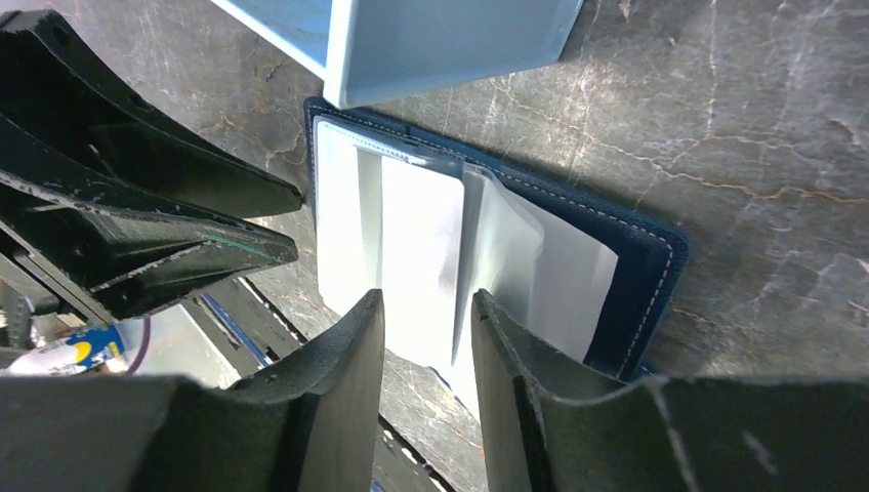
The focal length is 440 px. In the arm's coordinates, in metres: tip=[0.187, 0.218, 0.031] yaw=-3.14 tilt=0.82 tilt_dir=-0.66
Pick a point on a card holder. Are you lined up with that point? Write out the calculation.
Card holder: pixel (650, 245)
Where the gripper would land, going straight down: (454, 281)
Error right in the image: about 0.059 m
Error up in the image: about 0.028 m
Image right, in the arm's axes = (cos(yaw), sin(yaw)) = (cos(-3.14), sin(-3.14)) = (-1.000, -0.002)
Image up, in the arm's axes = (-sin(yaw), cos(yaw)) = (0.002, -1.000)
Move = error right * image right + error up * image up = 0.059 * (-1.000, -0.002) + 0.028 * (0.002, -1.000) = (-0.059, -0.028) m
Goal = tip + move = (0.187, 0.218) + (-0.059, -0.028) = (0.128, 0.190) m
Distance to move = sqrt((-0.059)^2 + (-0.028)^2) = 0.065 m
Lined up (within 0.02 m)? 0.065 >= 0.02, so no
